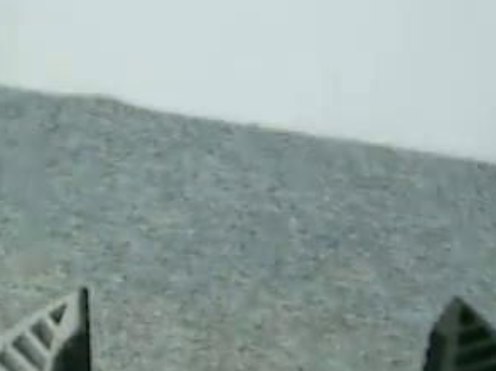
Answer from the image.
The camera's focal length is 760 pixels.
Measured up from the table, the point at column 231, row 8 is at 8.2 centimetres.
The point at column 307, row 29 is 7.5 centimetres above the table.
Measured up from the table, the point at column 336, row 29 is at 7.8 centimetres.
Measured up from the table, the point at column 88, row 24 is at 5.6 centimetres.
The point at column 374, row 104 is 2.9 centimetres above the table.
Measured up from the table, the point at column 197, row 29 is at 6.4 centimetres.
